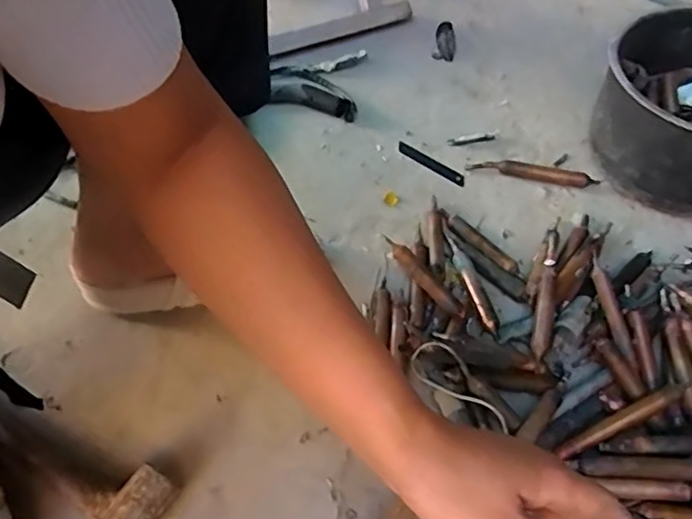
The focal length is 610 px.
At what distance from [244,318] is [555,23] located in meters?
0.803

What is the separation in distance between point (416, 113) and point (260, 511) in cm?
53.1

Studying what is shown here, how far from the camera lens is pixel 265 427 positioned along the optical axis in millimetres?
572

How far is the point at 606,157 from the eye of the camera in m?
0.703

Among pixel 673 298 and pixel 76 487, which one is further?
pixel 673 298

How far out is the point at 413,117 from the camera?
0.808 meters

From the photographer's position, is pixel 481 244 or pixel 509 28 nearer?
pixel 481 244

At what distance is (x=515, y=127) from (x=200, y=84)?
1.872 ft

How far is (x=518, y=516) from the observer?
11.41 inches

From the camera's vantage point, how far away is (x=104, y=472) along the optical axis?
53.1 cm

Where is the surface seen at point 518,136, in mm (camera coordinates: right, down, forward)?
(227, -162, 797)

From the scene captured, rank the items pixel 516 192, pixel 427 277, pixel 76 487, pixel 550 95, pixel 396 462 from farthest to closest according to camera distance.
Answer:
pixel 550 95 → pixel 516 192 → pixel 427 277 → pixel 76 487 → pixel 396 462

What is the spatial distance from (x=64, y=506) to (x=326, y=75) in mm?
593

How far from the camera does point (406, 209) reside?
72.0 centimetres

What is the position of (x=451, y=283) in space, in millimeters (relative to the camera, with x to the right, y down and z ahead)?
(116, 27, 663)

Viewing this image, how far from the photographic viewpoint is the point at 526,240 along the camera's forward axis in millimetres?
694

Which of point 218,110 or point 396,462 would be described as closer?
point 396,462

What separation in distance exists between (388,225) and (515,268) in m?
0.153

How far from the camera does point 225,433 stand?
56.8cm

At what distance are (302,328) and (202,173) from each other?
9.6 cm

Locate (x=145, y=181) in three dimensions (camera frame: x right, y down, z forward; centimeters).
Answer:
(-10.2, -3.9, 31.6)

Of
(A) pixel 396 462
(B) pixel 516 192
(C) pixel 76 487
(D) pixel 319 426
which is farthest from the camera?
(B) pixel 516 192

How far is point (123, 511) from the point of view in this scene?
493mm
